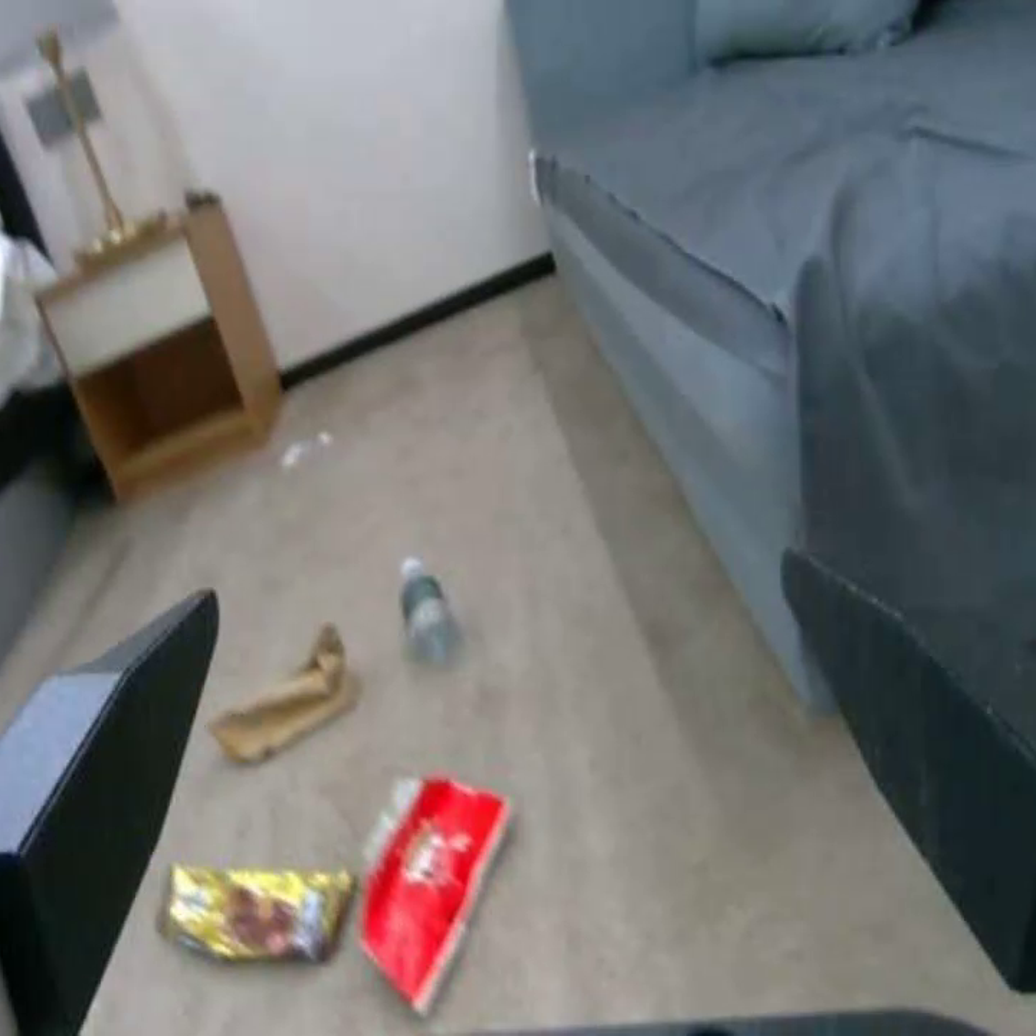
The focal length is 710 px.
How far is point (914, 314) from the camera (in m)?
0.46
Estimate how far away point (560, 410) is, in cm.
131.3
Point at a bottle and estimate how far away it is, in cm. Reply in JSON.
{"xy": [433, 635], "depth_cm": 87.9}
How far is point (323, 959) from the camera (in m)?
0.64
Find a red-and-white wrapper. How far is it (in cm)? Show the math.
Pixel: (439, 836)
Edges: (368, 868), (472, 909)
Size in the image = √((472 − 368)² + (909 − 868)²) = 112 px
Real size ≈ 9.4 cm
Distance = focal length × real size ÷ size in the image = 710 × 9.4 ÷ 112 = 59.6 cm
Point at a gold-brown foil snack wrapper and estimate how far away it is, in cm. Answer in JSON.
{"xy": [238, 915], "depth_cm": 69.0}
